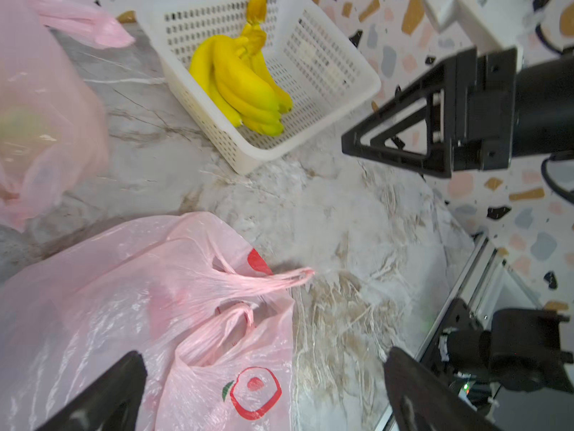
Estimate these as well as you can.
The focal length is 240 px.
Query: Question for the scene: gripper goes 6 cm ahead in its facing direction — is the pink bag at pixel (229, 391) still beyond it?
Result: yes
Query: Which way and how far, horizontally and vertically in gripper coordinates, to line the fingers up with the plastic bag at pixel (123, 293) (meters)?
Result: left 0.156, down 0.098
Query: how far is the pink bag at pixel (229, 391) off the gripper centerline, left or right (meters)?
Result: left 0.039
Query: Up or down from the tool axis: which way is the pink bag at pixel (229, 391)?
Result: down
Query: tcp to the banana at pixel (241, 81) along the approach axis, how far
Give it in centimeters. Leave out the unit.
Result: 32.2
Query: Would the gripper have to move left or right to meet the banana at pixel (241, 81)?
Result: left
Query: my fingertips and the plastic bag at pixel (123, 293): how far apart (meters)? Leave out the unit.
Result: 0.235
